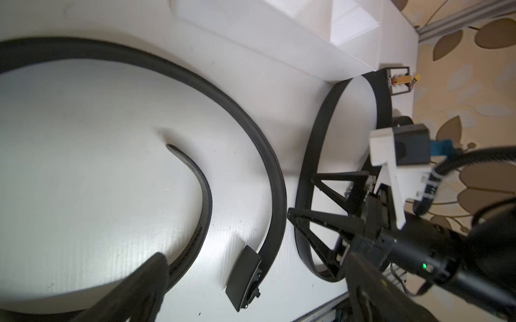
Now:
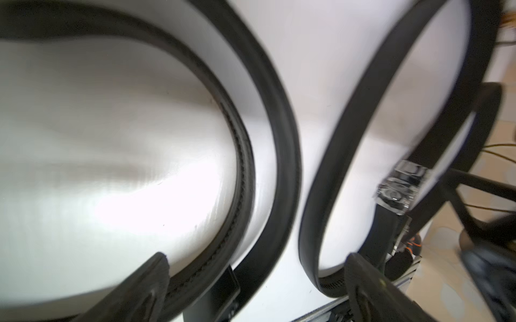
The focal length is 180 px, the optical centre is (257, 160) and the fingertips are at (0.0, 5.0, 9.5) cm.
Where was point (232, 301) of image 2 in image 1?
[257, 268]
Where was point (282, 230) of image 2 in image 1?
[281, 226]
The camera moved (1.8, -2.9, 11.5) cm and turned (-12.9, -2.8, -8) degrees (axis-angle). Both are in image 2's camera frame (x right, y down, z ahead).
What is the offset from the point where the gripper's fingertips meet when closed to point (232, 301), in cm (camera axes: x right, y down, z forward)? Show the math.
In image 1: (257, 268)
Lens distortion: small
With the camera's turn undone = (257, 268) rotated by (12.9, 2.8, 8) degrees = (254, 218)
Parallax in y = 218 - 301 = -83 px
Pixels from centre = 218 - 160 = 58 px
Depth = (focal length × move down - pixels from centre × move ahead) / parallax = (180 × (-2.9) - 58 × 11.5) / (-83) = (-522 - 667) / (-83) = -1189 / (-83) = 14.3 cm
Right of the camera ≈ -2.0 cm
Down from the camera ≈ 10.5 cm
Offset = (right, down, depth) - fingertips = (-2.0, 10.5, 14.3) - (0.0, 5.0, 9.5) = (-2.0, 5.5, 4.8) cm
Would closing now pinch that exact spot? no
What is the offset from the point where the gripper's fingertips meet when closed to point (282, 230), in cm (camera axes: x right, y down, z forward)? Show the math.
In image 1: (281, 226)
Lens distortion: small
With the camera's turn undone = (281, 226) rotated by (12.9, 2.8, 8) degrees = (282, 186)
Parallax in y = 186 - 230 = -44 px
Pixels from centre = 186 - 160 = 26 px
Depth = (focal length × move down - pixels from centre × move ahead) / parallax = (180 × (-2.9) - 26 × 11.5) / (-44) = (-522 - 299) / (-44) = -821 / (-44) = 18.7 cm
Right of the camera ≈ 2.6 cm
Down from the camera ≈ 6.8 cm
Offset = (right, down, depth) - fingertips = (2.6, 6.8, 18.7) - (0.0, 5.0, 9.5) = (2.6, 1.8, 9.2) cm
Would closing now pinch that exact spot? no
